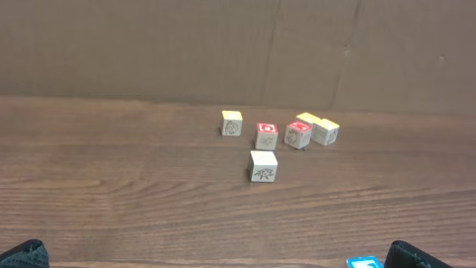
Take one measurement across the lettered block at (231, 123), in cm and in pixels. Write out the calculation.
True size ≈ 3.8 cm
Edges: (231, 134), (232, 110)
Size in pixels = √((232 − 231)² + (134 − 110)²) = 24 px
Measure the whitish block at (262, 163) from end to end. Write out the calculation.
True size ≈ 3.8 cm
Edges: (262, 151), (262, 181)
Size in pixels = 181 − 151 = 30 px
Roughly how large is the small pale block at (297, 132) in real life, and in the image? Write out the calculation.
True size ≈ 4.0 cm
Edges: (295, 147), (300, 122)
Size in pixels = √((300 − 295)² + (147 − 122)²) = 25 px
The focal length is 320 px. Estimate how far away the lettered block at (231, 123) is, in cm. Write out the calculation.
Depth = focal length × true size ÷ size in pixels = 320 × 3.8 ÷ 24 = 50.7 cm
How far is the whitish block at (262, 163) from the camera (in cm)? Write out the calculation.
Depth = focal length × true size ÷ size in pixels = 320 × 3.8 ÷ 30 = 40.5 cm
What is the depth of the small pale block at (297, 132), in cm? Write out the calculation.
Depth = focal length × true size ÷ size in pixels = 320 × 4.0 ÷ 25 = 51.2 cm
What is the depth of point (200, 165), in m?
0.438
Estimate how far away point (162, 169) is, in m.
0.422
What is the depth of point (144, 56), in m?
0.575
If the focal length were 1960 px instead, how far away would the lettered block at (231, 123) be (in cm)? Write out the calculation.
Depth = focal length × true size ÷ size in pixels = 1960 × 3.8 ÷ 24 = 310.3 cm
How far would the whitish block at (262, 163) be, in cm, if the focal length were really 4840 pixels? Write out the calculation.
Depth = focal length × true size ÷ size in pixels = 4840 × 3.8 ÷ 30 = 613.1 cm
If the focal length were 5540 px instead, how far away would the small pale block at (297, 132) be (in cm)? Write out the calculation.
Depth = focal length × true size ÷ size in pixels = 5540 × 4.0 ÷ 25 = 886.4 cm
